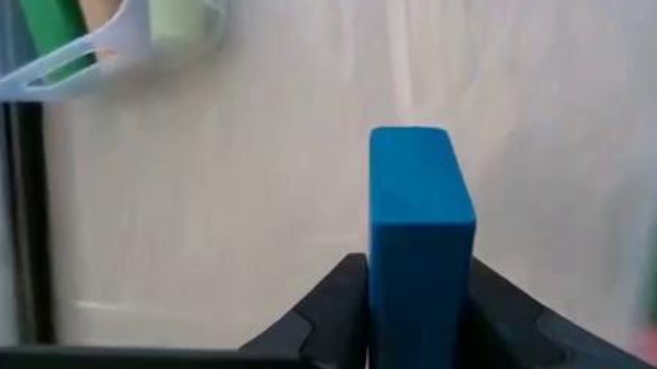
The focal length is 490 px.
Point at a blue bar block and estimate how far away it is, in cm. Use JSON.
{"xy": [419, 201], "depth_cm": 7.4}
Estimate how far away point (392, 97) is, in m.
0.239
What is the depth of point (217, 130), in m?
0.278
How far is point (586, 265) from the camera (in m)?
0.212
